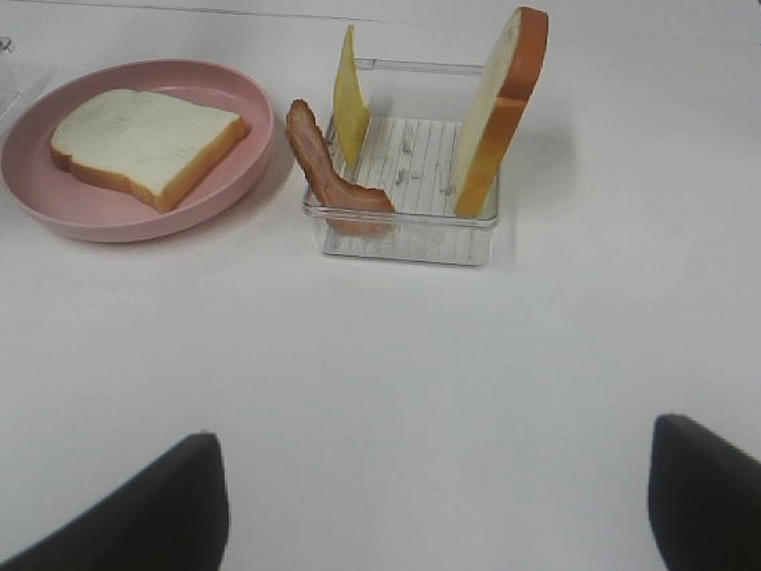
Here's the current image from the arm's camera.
the bacon strip horizontal side vs hand: left
depth to the bacon strip: 0.461 m
